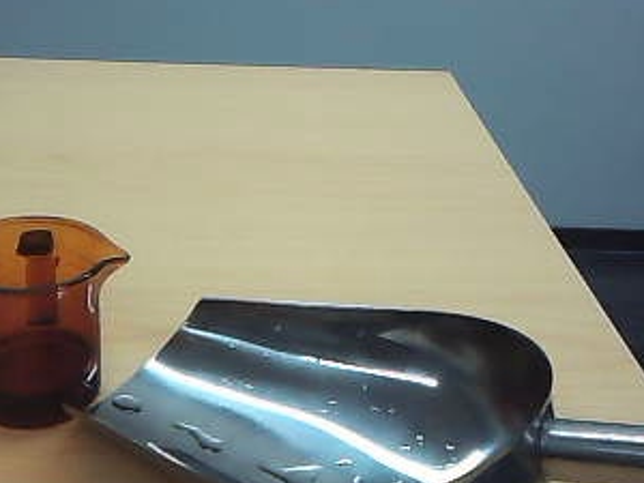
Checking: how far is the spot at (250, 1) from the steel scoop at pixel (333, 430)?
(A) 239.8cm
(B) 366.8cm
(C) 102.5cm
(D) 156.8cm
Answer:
(D) 156.8cm
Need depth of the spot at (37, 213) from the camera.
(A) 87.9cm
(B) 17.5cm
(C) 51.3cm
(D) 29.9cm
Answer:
(C) 51.3cm
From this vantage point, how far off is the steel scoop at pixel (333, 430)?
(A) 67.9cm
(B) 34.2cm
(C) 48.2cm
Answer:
(B) 34.2cm
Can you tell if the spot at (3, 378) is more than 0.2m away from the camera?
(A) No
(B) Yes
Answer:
(B) Yes
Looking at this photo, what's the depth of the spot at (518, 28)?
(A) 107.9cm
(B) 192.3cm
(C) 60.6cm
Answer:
(B) 192.3cm
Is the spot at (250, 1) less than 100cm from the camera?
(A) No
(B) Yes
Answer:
(A) No
